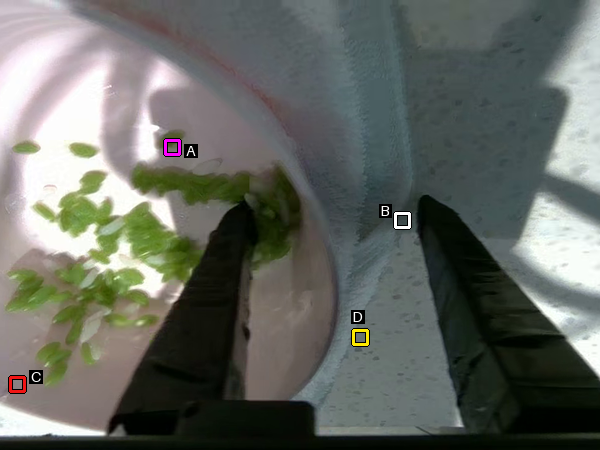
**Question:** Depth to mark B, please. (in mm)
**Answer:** approx. 129 millimeters

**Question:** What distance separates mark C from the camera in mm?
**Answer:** approx. 148 millimeters

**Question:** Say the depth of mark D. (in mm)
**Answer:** approx. 160 millimeters

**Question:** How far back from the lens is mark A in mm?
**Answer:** approx. 128 millimeters

